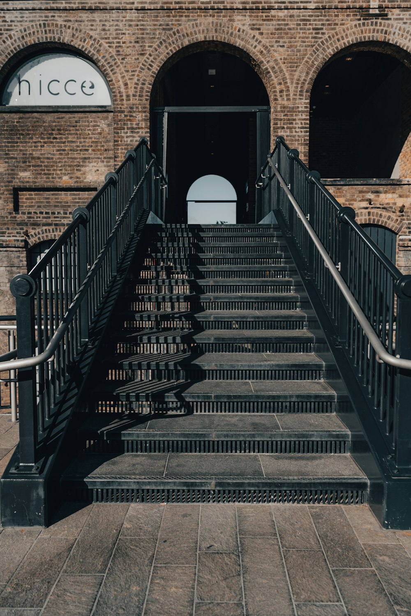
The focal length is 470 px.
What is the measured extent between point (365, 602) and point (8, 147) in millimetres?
9973

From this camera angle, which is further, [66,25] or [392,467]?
[66,25]

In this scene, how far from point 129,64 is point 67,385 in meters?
8.00

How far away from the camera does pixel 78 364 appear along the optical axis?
3.74 m

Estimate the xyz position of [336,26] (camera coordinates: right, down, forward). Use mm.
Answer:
(2592, -5570, 9281)

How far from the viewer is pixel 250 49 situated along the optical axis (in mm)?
9289

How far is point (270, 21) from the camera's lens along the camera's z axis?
925 cm

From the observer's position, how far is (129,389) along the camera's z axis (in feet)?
12.7

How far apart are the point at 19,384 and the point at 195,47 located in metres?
8.67

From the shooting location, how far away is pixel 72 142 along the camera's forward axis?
958 cm

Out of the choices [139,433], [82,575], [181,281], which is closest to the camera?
[82,575]

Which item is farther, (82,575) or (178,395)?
(178,395)

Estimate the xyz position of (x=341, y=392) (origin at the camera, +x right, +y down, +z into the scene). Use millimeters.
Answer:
(1060, 659, 3670)

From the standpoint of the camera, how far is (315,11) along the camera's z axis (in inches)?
365

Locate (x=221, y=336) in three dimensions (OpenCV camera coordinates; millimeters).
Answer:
(154, 278, 4570)

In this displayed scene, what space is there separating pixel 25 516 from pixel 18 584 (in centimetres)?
57

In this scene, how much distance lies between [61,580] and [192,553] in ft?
2.16

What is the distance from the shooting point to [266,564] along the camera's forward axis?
2.37 meters

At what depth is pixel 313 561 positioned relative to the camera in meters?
2.38

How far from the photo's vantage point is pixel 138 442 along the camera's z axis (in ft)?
11.2

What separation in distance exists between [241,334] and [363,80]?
12424 mm

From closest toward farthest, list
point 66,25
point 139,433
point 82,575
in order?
point 82,575 < point 139,433 < point 66,25

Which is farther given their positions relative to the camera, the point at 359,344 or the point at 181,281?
the point at 181,281
